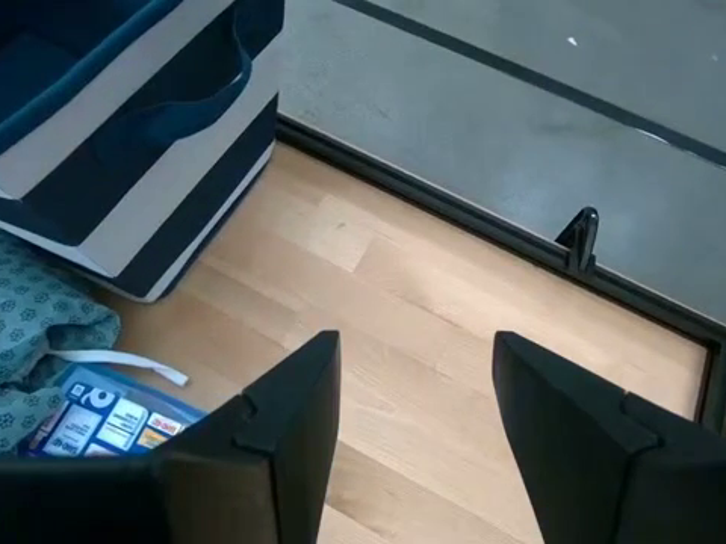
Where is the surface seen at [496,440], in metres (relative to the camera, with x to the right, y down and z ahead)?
(0.117, 0.147, 0.421)

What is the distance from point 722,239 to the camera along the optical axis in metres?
1.589

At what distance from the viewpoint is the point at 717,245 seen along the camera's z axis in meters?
1.577

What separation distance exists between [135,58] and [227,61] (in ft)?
0.307

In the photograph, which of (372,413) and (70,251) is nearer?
(70,251)

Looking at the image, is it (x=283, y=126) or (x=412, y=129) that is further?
(x=412, y=129)

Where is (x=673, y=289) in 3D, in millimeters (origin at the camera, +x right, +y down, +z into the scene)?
(975, 55, 1496)

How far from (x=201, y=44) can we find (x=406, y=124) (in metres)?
1.470

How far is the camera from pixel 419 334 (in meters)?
0.459

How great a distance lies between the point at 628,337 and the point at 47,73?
65.6 cm

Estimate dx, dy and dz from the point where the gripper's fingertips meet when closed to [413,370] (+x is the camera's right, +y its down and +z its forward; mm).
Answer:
(32, 71, 334)

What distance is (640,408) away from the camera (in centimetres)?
6.8

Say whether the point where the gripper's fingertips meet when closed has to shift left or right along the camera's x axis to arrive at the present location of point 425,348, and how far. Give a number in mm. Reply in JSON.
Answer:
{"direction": "right", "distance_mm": 45}

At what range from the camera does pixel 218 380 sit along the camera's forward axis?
0.428 metres

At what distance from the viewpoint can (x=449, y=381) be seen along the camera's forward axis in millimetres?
441

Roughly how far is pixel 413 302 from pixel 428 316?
20 millimetres

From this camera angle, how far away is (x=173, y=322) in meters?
0.447

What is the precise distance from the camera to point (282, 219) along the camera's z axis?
0.501m

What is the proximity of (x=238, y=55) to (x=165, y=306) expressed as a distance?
0.760 feet

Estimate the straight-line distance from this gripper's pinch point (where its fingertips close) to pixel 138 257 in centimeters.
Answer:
32.8

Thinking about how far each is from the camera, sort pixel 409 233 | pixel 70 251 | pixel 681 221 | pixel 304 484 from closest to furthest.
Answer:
pixel 304 484
pixel 70 251
pixel 409 233
pixel 681 221

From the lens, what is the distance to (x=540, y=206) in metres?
1.600

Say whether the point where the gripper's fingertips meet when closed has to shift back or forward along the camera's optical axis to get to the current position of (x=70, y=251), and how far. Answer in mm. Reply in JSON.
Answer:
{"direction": "forward", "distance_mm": 208}

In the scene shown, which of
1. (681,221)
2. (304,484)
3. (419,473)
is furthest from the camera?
(681,221)

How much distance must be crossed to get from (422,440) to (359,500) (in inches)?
2.82

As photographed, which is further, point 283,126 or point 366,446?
point 283,126

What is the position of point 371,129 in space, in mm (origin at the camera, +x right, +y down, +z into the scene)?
(30, -490, 1684)
